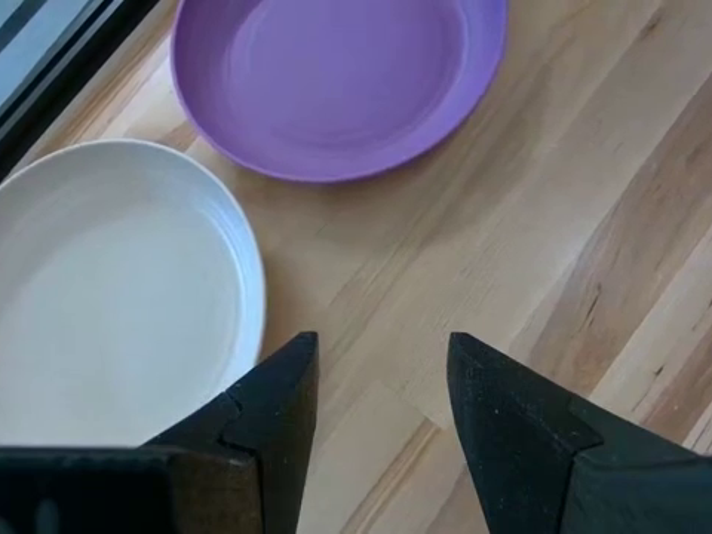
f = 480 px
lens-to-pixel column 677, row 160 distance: 259 millimetres.
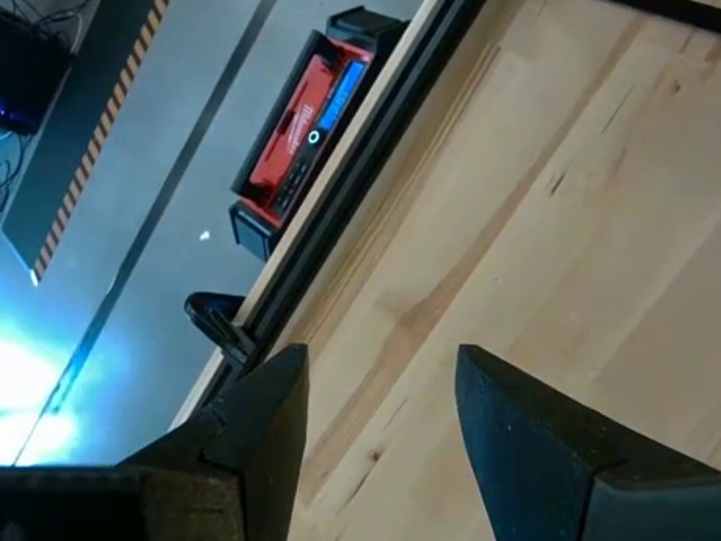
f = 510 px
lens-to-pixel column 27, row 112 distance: 2321 millimetres.
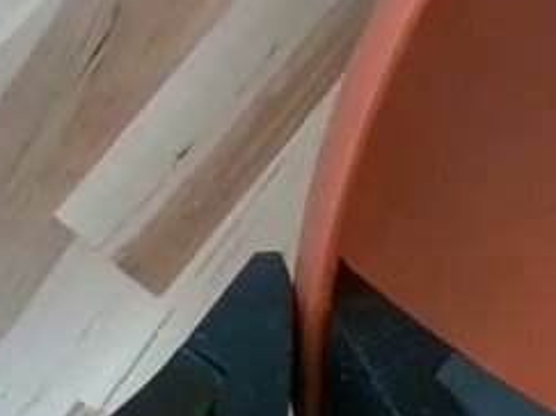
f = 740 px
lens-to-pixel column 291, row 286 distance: 94 millimetres.
